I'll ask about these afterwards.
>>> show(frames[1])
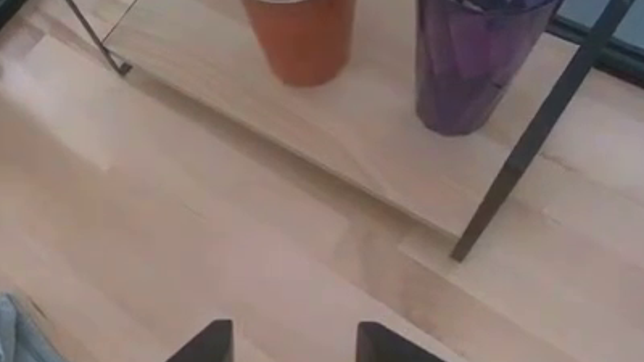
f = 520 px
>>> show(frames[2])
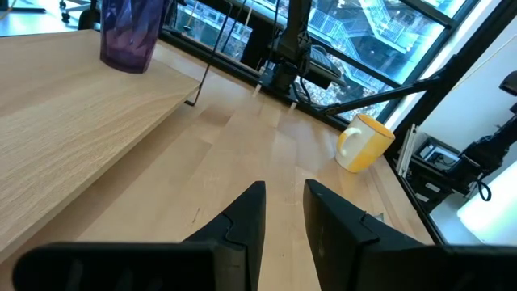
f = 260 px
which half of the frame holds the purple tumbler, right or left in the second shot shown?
left

